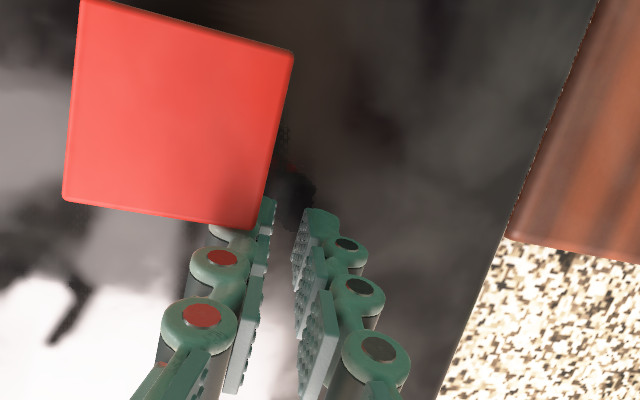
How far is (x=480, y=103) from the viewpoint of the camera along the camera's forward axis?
7.00 inches

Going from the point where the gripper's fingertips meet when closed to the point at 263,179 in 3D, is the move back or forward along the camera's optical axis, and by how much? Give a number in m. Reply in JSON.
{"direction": "back", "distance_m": 0.029}

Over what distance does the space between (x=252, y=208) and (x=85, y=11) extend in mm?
60

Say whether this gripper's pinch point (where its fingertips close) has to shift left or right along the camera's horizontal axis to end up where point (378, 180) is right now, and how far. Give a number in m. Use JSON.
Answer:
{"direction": "right", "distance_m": 0.036}

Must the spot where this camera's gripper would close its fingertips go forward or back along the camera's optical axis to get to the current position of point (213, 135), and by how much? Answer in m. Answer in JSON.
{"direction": "back", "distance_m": 0.036}

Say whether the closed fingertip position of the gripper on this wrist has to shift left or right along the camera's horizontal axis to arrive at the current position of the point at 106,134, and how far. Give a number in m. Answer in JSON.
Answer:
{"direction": "left", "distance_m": 0.040}

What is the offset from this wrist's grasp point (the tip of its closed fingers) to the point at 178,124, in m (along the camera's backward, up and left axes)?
(0.038, 0.037, 0.023)

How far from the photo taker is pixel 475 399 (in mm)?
258

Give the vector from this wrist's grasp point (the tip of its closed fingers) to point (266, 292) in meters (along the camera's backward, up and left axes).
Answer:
(-0.039, -0.022, 0.010)

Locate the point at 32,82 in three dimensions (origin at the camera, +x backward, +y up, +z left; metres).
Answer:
(-0.144, 0.039, 0.095)

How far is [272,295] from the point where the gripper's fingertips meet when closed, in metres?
0.05

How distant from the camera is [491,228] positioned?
199 millimetres

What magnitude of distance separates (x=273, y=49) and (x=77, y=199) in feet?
0.20

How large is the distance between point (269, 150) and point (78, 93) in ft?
0.15

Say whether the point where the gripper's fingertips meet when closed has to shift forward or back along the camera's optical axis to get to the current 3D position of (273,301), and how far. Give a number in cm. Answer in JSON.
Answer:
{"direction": "forward", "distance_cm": 4.1}

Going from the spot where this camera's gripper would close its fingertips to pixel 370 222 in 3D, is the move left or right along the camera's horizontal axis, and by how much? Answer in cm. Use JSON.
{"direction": "right", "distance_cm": 3.4}

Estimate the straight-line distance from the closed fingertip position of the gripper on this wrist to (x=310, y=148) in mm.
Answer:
45

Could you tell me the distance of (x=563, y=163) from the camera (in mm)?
199

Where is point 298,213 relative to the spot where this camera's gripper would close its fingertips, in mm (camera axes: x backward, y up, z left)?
(-30, 12, -4)

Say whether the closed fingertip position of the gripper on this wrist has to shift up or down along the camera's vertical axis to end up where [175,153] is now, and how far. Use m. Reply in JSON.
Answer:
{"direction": "up", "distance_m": 0.030}
